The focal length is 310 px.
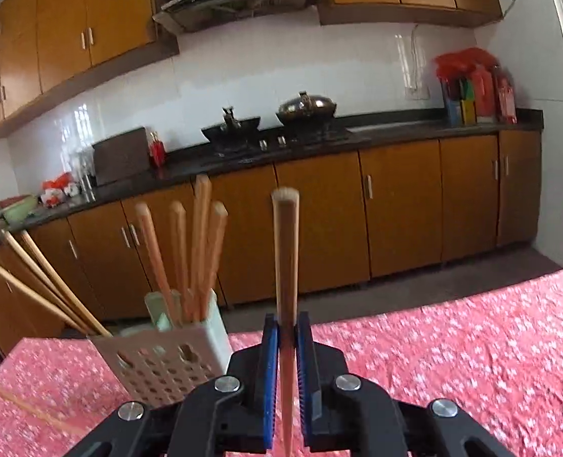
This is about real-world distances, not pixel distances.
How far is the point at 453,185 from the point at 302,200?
779mm

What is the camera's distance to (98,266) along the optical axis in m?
1.502

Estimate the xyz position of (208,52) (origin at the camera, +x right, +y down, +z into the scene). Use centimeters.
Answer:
(-45.3, -109.8, 168.3)

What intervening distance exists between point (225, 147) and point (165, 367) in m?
1.447

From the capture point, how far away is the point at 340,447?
0.059 meters

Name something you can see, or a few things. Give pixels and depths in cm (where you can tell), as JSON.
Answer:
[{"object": "table", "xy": [515, 370], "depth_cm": 26.6}, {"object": "single chopstick", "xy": [284, 281]}, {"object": "holder", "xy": [167, 360], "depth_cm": 26.9}]

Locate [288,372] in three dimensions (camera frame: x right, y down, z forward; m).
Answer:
(0.003, 0.058, 0.115)

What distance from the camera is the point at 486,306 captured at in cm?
39.1

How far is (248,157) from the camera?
4.583 feet

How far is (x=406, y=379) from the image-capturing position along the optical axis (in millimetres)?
311

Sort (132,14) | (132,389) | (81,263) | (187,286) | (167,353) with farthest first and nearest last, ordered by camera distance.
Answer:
(81,263)
(132,14)
(132,389)
(167,353)
(187,286)

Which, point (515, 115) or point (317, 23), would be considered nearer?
point (515, 115)

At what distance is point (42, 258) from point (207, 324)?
16.3cm

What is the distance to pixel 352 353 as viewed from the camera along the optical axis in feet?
1.231

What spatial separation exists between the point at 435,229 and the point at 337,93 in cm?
100.1

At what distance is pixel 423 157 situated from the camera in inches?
53.15

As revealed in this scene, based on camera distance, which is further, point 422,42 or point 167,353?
point 422,42

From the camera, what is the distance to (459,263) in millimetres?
1613
